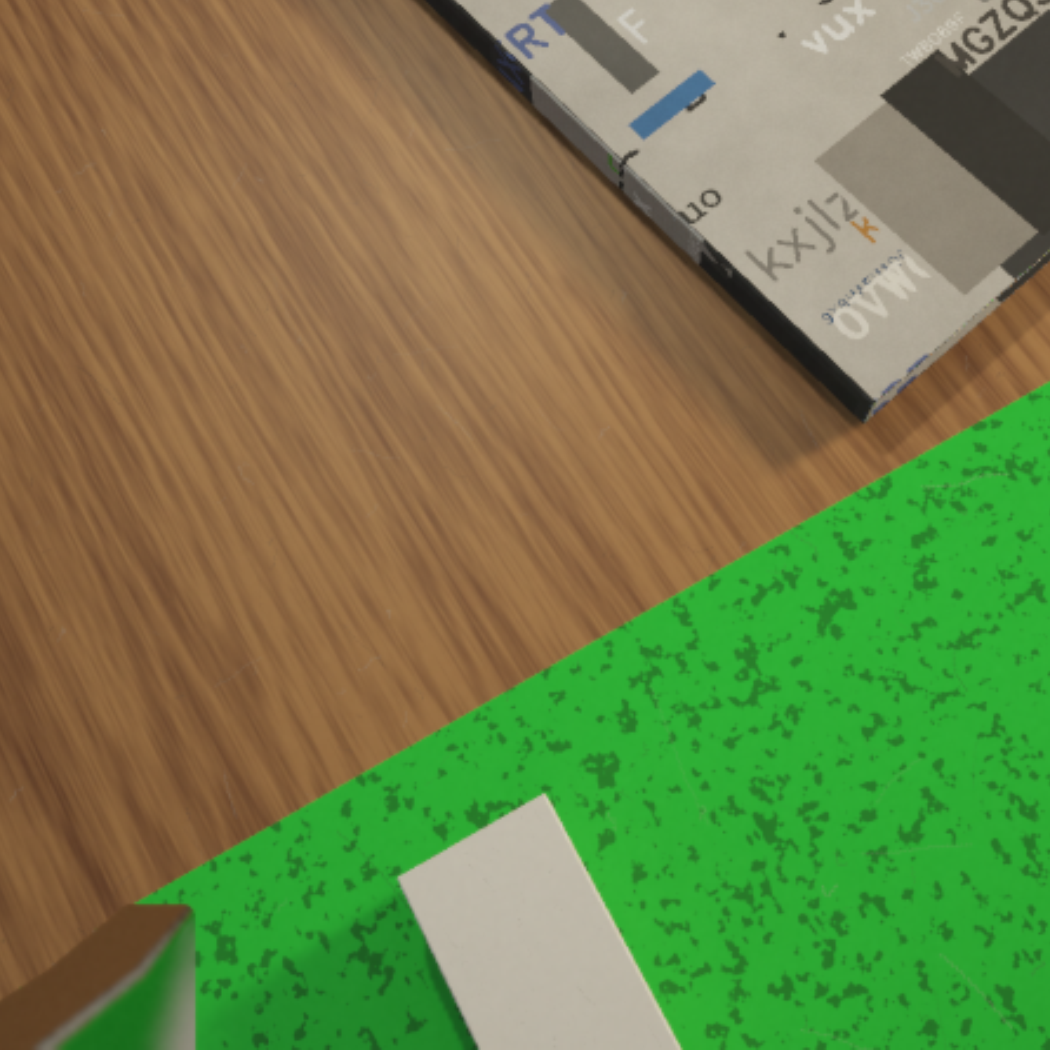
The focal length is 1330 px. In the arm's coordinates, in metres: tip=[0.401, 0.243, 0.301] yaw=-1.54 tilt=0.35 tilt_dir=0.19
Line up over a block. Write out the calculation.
Block: at (533, 942)
Going straight down, the gripper lands at: (637, 950)
Error right in the picture ≈ -0.024 m
Error up in the picture ≈ 0.002 m
Picture right, in the arm's axes = (cos(yaw), sin(yaw)) = (cos(-1.54), sin(-1.54)) = (0.031, -1.000)
Picture up, in the arm's axes = (-sin(yaw), cos(yaw)) = (1.000, 0.031)
Move = error right × picture right + error up × picture up = -0.024 × (0.031, -1.000) + 0.002 × (1.000, 0.031) = (0.001, 0.024) m
New position = tip + move = (0.401, 0.243) + (0.001, 0.024) = (0.402, 0.267) m
Length of the move = √(0.001² + 0.024²) = 0.024 m
Lined up already (within 0.02 m)? 0.024 ≥ 0.02, so no
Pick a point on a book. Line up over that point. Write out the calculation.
Book: at (813, 41)
Going straight down, the gripper lands at: (637, 950)
Error right in the picture ≈ 0.062 m
Error up in the picture ≈ 0.254 m
Picture right, in the arm's axes = (cos(yaw), sin(yaw)) = (cos(-1.54), sin(-1.54)) = (0.031, -1.000)
Picture up, in the arm's axes = (-sin(yaw), cos(yaw)) = (1.000, 0.031)
Move = error right × picture right + error up × picture up = 0.062 × (0.031, -1.000) + 0.254 × (1.000, 0.031) = (0.256, -0.054) m
New position = tip + move = (0.401, 0.243) + (0.256, -0.054) = (0.657, 0.189) m
Length of the move = √(0.256² + (-0.054)²) = 0.262 m
Lined up already (within 0.02 m)? 0.262 ≥ 0.02, so no
